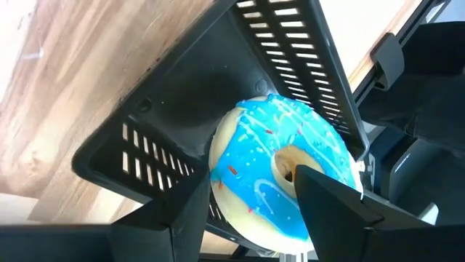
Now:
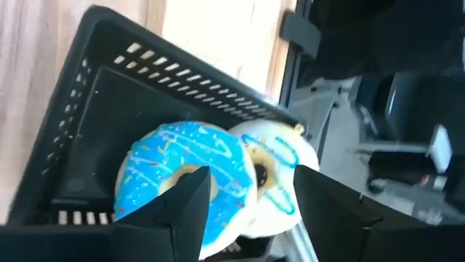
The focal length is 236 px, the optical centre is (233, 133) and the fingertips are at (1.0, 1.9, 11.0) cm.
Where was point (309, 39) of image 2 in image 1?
[392, 69]
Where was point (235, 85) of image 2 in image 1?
[342, 81]
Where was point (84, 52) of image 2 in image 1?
out of view
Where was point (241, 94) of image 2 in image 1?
[338, 92]
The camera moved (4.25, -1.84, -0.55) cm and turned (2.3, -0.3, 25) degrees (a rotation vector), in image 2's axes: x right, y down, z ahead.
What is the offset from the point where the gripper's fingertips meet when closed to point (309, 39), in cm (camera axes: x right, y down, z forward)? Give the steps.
Match in image 1: (392, 69)
Lens distortion: small
Without the rotation = (392, 69) rotated by (-2.3, 0.3, -25) degrees = (352, 18)
Disparity in x = 352 - 309 = 43 px
Pixels from centre = 352 - 233 = 119 px
Depth = (focal length × move right - pixels from centre × move ahead) / disparity = (236 × 4.25 - 119 × (-0.55)) / 43 = (1003 - (-65.45)) / 43 = 1068.45 / 43 = 24.8 cm
Right of the camera = (x - centre x) × depth / focal length = (309 - 233) × 24.8 / 236 = 8.0 cm
Down from the camera = (y - centre y) × depth / focal length = (39 - 133) × 24.8 / 236 = -9.9 cm
Offset = (right, down, depth) - fingertips = (8.0, -9.9, 24.8) - (1.0, 1.9, 11.0) = (7.0, -11.8, 13.8) cm
Between the fingers? no
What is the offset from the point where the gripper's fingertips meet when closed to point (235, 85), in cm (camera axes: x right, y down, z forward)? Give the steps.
Match in image 1: (342, 81)
Lens distortion: small
Without the rotation = (342, 81) rotated by (-2.3, 0.3, -25) degrees = (312, 50)
Disparity in x = 312 - 235 = 77 px
Pixels from centre = 312 - 233 = 79 px
Depth = (focal length × move right - pixels from centre × move ahead) / disparity = (236 × 4.25 - 79 × (-0.55)) / 77 = (1003 - (-43.45)) / 77 = 1046.45 / 77 = 13.6 cm
Right of the camera = (x - centre x) × depth / focal length = (235 - 233) × 13.6 / 236 = 0.1 cm
Down from the camera = (y - centre y) × depth / focal length = (85 - 133) × 13.6 / 236 = -2.8 cm
Offset = (right, down, depth) - fingertips = (0.1, -2.8, 13.6) - (1.0, 1.9, 11.0) = (-0.9, -4.7, 2.6) cm
Between the fingers? no
